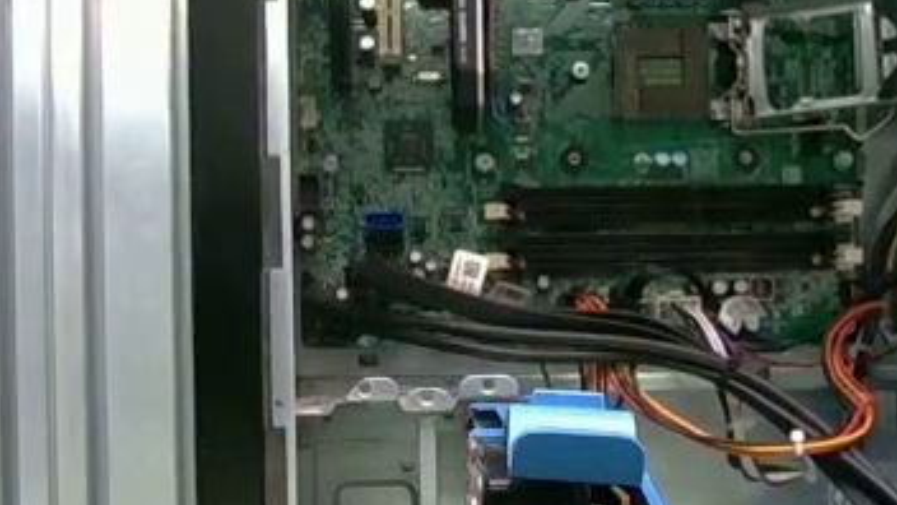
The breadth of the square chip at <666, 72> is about 4.1 cm.
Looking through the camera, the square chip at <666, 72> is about 43.5 cm away.
